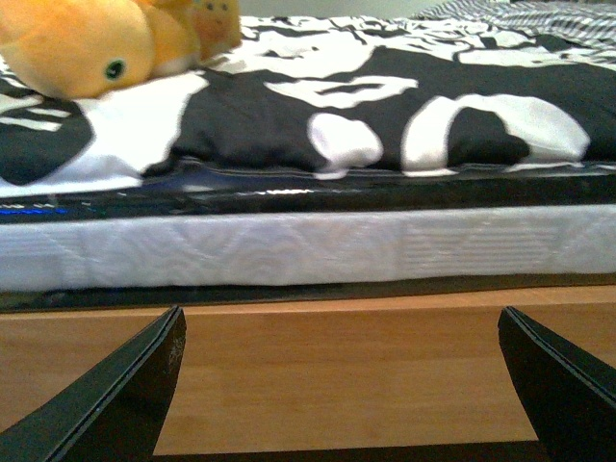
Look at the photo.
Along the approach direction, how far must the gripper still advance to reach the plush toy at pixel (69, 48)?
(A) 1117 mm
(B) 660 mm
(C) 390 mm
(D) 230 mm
(D)
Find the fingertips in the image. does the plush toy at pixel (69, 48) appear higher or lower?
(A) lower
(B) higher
(B)
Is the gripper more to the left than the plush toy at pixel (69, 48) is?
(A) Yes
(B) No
(B)
